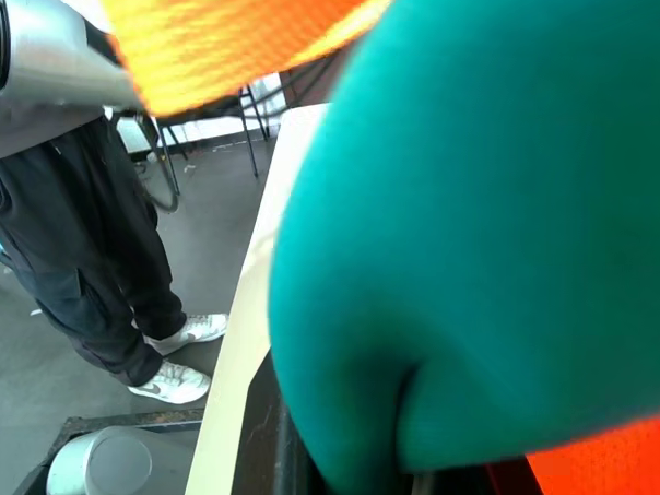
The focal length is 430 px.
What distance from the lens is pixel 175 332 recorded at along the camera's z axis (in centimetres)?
127.3

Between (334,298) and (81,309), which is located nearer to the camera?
(334,298)

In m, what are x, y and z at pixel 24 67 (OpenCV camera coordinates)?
(-0.181, -0.107, 0.249)

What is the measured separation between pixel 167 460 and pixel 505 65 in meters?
0.458

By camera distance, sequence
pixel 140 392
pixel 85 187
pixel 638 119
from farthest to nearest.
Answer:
pixel 140 392, pixel 85 187, pixel 638 119

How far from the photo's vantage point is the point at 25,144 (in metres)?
0.666

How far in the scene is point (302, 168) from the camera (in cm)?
4.9

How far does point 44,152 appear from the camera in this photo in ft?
2.305

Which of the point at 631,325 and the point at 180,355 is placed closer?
the point at 631,325

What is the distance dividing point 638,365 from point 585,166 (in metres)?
0.024

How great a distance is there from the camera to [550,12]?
0.127 feet

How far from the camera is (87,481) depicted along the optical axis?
1.112 feet

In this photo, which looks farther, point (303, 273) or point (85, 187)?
point (85, 187)

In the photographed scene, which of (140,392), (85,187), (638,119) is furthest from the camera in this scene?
(140,392)

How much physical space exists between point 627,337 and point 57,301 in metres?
0.960

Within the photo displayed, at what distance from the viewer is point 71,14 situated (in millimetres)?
263

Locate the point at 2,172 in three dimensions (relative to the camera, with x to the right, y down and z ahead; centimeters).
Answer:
(-52.4, -12.1, 67.1)

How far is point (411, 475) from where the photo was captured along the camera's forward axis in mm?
62

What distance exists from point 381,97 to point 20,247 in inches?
34.72

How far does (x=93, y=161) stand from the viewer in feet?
2.631

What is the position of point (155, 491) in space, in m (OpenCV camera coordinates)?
(-0.156, 0.219, 0.379)

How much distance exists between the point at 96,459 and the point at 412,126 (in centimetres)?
41.9

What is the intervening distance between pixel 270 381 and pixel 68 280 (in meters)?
0.885
